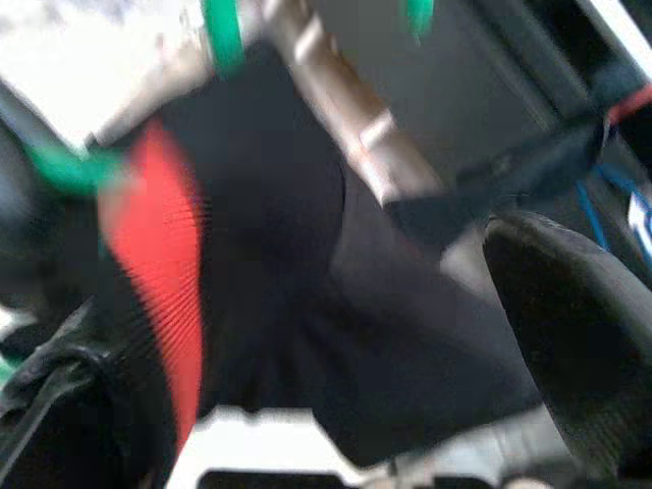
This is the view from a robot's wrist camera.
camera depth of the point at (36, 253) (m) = 0.105
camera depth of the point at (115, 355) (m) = 0.059
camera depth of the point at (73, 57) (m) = 0.895
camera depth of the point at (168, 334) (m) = 0.067
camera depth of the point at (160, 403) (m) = 0.065
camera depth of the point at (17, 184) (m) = 0.100
